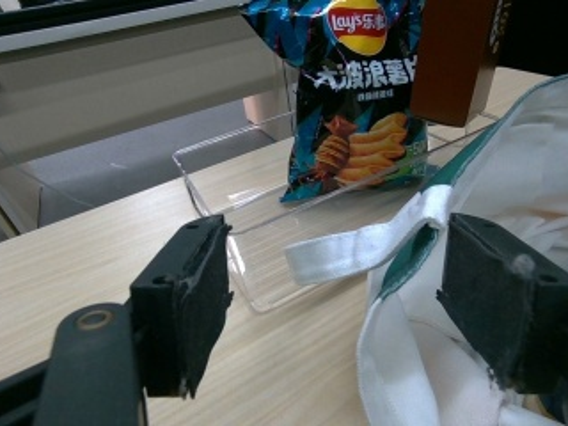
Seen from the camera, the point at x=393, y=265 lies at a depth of 16.8 centimetres.
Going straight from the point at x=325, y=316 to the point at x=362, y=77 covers 19.2 centimetres.
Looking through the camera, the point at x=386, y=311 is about 15.9 centimetres away.
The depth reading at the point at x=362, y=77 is 30.9 centimetres.
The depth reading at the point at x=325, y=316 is 28.8 centimetres.
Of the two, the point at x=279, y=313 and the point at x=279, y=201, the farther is the point at x=279, y=201.
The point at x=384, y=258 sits 17.7 centimetres from the camera.
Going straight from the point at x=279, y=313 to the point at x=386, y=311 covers 14.9 centimetres.
